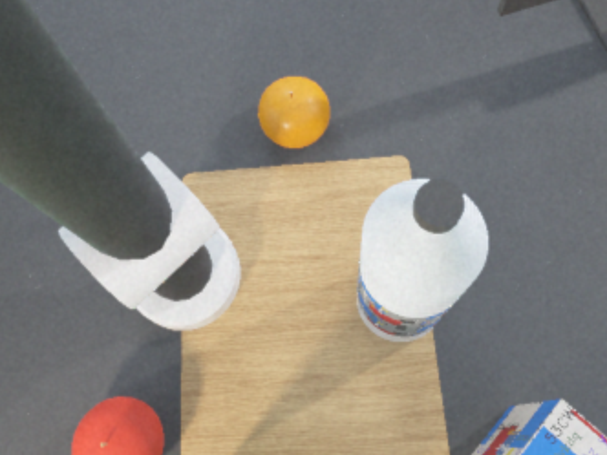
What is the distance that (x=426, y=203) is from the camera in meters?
0.40

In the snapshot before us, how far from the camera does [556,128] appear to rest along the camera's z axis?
0.74 meters

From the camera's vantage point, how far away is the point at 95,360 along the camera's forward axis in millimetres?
699

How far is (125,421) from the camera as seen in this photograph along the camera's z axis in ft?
2.01

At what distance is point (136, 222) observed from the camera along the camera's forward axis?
0.44m

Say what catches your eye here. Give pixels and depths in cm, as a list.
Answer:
- bottle [417, 256]: 43.5 cm
